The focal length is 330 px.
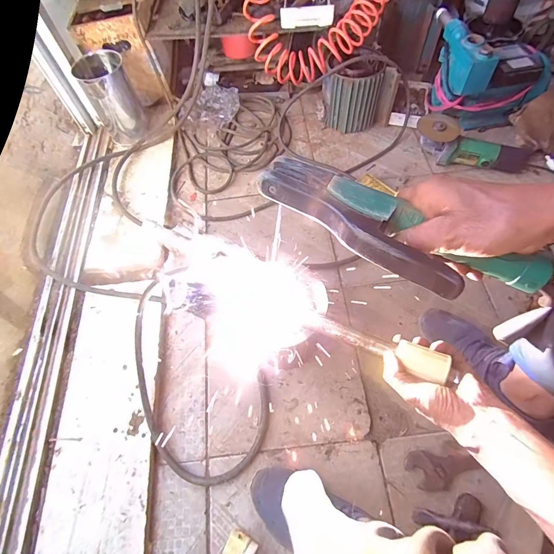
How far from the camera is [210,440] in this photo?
0.597m

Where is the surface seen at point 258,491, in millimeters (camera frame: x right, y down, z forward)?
(-29, 340, 527)

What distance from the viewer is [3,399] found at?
2.089 ft

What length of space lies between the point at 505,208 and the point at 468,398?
228 mm

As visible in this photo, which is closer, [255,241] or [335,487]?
[335,487]

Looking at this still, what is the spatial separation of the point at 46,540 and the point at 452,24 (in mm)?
1283

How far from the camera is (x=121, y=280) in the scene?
2.480 ft

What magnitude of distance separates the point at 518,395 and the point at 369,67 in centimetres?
77.1

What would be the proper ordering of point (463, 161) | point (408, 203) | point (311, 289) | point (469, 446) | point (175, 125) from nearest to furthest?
1. point (408, 203)
2. point (469, 446)
3. point (311, 289)
4. point (463, 161)
5. point (175, 125)

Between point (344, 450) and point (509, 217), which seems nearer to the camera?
point (509, 217)

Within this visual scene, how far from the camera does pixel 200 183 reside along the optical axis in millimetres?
886

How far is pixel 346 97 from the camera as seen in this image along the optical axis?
84.7 cm

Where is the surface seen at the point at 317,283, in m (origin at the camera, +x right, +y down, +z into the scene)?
(0.088, 0.013, 0.718)

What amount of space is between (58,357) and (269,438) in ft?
1.477

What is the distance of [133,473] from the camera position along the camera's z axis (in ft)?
1.866

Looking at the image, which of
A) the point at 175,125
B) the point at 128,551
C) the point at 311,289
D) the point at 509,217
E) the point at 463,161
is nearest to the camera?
the point at 509,217

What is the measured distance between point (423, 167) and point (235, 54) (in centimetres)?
60.8

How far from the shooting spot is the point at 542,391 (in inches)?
18.95

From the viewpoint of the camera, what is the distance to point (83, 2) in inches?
34.34

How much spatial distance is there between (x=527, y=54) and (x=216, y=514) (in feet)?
3.888

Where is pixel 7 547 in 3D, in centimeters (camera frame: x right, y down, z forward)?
(-41.5, 41.7, 51.3)

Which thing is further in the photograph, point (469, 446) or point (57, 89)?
point (57, 89)

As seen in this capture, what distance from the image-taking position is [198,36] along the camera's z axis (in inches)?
33.76
